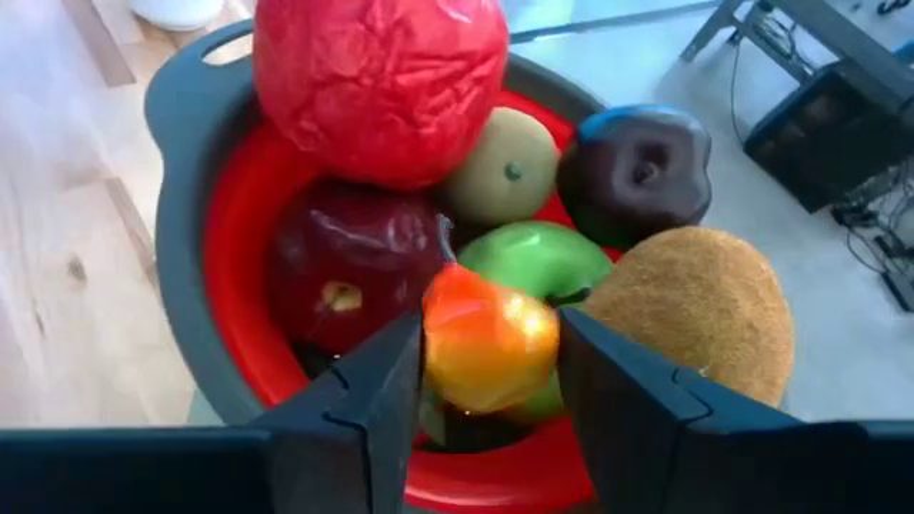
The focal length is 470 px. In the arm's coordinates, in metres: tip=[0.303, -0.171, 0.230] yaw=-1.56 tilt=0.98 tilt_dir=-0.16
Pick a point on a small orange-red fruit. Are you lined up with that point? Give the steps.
Small orange-red fruit: at (487, 340)
Spot straight below the gripper: (499, 333)
Offset right in the picture ≈ -0.006 m
Offset up in the picture ≈ -0.007 m
Picture right, in the arm's axes = (cos(yaw), sin(yaw)) = (cos(-1.56), sin(-1.56)) = (0.011, -1.000)
Picture up, in the arm's axes = (-sin(yaw), cos(yaw)) = (1.000, 0.011)
Move = offset right * picture right + offset up * picture up = -0.006 * (0.011, -1.000) + (-0.007) * (1.000, 0.011) = (-0.007, 0.006) m
Target = tip + move = (0.303, -0.171) + (-0.007, 0.006) = (0.296, -0.165) m
Length of the move = sqrt((-0.007)^2 + 0.006^2) = 0.009 m
Lined up (within 0.02 m)? 0.009 < 0.02, so yes
